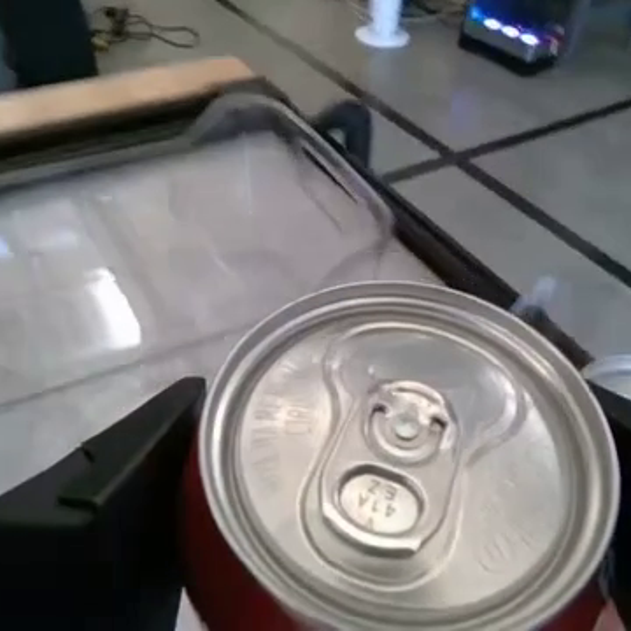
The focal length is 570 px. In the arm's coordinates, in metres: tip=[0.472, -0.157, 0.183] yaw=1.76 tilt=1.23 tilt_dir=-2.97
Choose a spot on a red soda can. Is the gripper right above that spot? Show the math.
Red soda can: at (400, 460)
Going straight down, the gripper lands at: (390, 410)
Gap right in the image ~ -0.002 m
Gap up in the image ~ -0.023 m
Image right, in the arm's axes = (cos(yaw), sin(yaw)) = (cos(1.76), sin(1.76)) = (-0.188, 0.982)
Image up, in the arm's axes = (-sin(yaw), cos(yaw)) = (-0.982, -0.188)
Move = gap right * image right + gap up * image up = -0.002 * (-0.188, 0.982) + (-0.023) * (-0.982, -0.188) = (0.023, 0.002) m
Target = tip + move = (0.472, -0.157) + (0.023, 0.002) = (0.495, -0.155) m
Length of the move = sqrt(0.023**2 + 0.002**2) = 0.023 m
Lined up (within 0.02 m)? 0.023 >= 0.02, so no
